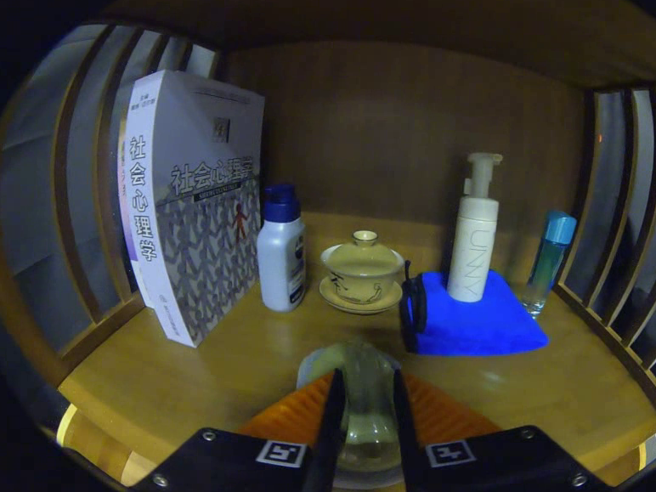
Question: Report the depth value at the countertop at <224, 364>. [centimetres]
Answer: 19.8 centimetres

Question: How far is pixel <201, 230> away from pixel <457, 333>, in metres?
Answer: 0.238 metres

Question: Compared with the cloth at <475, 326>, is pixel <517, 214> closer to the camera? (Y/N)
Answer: N

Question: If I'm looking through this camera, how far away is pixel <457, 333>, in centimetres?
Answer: 20.8 centimetres

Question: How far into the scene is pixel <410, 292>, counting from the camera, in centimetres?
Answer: 28.4 centimetres

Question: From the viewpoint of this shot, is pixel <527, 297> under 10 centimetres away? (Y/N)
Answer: N

